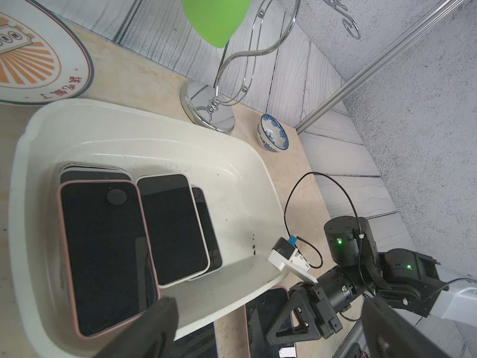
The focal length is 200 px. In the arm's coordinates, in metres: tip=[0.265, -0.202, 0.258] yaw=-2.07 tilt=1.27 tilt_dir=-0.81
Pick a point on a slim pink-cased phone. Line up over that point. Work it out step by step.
Slim pink-cased phone: pixel (60, 214)
Spot straight below the gripper: (120, 335)
Offset right in the picture ≈ -0.100 m
Offset up in the picture ≈ 0.082 m
Picture right, in the arm's axes = (cos(yaw), sin(yaw)) = (cos(-2.07), sin(-2.07)) = (-0.479, -0.878)
Picture up, in the arm's axes = (-sin(yaw), cos(yaw)) = (0.878, -0.479)
Move = offset right × picture right + offset up × picture up = -0.100 × (-0.479, -0.878) + 0.082 × (0.878, -0.479) = (0.120, 0.049) m
New position = tip + move = (0.265, -0.202) + (0.120, 0.049) = (0.385, -0.153) m
Distance to move = √(0.120² + 0.049²) = 0.130 m
Lined up before the move (within 0.02 m)? 0.130 ≥ 0.02, so no
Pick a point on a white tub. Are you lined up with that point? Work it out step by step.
White tub: pixel (88, 131)
Spot straight below the gripper: (120, 335)
Offset right in the picture ≈ -0.128 m
Offset up in the picture ≈ 0.200 m
Picture right, in the arm's axes = (cos(yaw), sin(yaw)) = (cos(-2.07), sin(-2.07)) = (-0.479, -0.878)
Picture up, in the arm's axes = (-sin(yaw), cos(yaw)) = (0.878, -0.479)
Move = offset right × picture right + offset up × picture up = -0.128 × (-0.479, -0.878) + 0.200 × (0.878, -0.479) = (0.237, 0.017) m
New position = tip + move = (0.265, -0.202) + (0.237, 0.017) = (0.502, -0.185) m
Distance to move = √(0.237² + 0.017²) = 0.238 m
Lined up (within 0.02 m)? 0.238 ≥ 0.02, so no
